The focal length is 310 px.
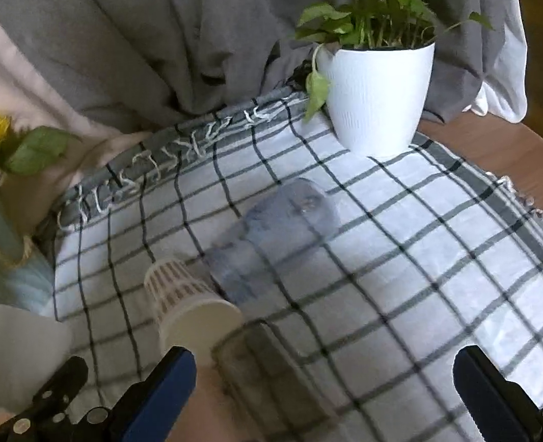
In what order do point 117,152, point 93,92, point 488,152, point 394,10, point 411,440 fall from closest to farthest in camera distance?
point 411,440
point 394,10
point 488,152
point 93,92
point 117,152

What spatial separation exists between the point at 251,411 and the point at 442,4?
1.694 ft

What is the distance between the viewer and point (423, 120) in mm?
428

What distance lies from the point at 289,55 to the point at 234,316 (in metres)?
0.415

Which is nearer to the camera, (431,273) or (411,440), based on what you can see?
(411,440)

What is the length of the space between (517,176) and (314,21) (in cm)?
32.1

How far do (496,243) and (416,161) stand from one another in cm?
14.7

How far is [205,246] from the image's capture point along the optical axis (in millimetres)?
351

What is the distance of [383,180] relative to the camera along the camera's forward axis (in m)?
0.354

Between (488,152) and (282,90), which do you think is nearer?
(488,152)

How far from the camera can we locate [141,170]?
449mm

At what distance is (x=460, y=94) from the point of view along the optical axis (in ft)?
1.241

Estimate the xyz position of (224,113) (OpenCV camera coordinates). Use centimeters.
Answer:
(-7.5, -16.5, 45.9)

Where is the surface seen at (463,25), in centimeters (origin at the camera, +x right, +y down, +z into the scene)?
(23.1, -26.8, 29.4)

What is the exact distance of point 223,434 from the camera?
0.182 m

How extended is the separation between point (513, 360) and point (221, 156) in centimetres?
43.8

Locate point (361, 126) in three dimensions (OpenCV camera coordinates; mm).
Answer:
(104, -115, 355)

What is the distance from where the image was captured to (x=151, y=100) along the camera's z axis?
0.402 meters

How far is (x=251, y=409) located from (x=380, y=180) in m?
0.283

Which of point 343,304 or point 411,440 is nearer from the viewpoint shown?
point 411,440

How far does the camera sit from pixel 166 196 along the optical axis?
0.427 meters

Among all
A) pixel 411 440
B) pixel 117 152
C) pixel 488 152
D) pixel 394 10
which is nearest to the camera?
pixel 411 440

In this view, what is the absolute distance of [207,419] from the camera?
18.5 cm
